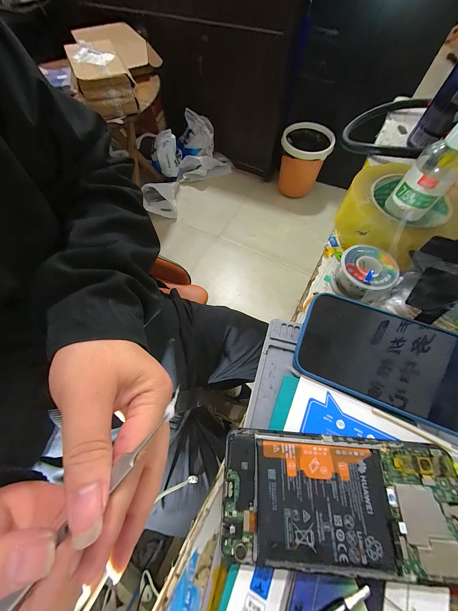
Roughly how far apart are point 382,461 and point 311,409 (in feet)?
0.182

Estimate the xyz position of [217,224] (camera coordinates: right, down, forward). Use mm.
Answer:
(-72, -504, 1336)

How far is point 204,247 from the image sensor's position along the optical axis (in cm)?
120.0

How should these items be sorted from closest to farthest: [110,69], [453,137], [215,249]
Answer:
[453,137], [110,69], [215,249]

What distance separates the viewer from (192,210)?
4.553ft

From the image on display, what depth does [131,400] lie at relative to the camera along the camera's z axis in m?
0.143

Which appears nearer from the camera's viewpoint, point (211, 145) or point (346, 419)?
point (346, 419)

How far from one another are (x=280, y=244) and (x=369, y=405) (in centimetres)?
116.8

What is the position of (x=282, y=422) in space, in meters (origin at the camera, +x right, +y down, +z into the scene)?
(0.044, 0.095, 0.174)

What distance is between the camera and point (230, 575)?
0.138 meters

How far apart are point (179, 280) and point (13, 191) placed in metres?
0.457

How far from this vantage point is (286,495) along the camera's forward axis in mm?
144

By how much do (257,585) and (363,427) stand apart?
0.124 meters

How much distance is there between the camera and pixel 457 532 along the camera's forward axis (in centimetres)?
13.7

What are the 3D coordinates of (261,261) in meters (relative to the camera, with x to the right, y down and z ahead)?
(0.178, -0.245, 1.190)

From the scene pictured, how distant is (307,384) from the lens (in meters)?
0.185

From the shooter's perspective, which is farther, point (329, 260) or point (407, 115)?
point (407, 115)

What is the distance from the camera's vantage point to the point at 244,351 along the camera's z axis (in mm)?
466

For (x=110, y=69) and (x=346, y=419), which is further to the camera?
(x=110, y=69)

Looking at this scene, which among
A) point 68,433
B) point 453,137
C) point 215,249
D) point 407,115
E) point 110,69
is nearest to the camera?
point 68,433

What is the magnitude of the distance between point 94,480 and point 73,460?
0.050 ft

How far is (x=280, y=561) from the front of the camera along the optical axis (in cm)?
12.9

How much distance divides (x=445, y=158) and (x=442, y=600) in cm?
31.7
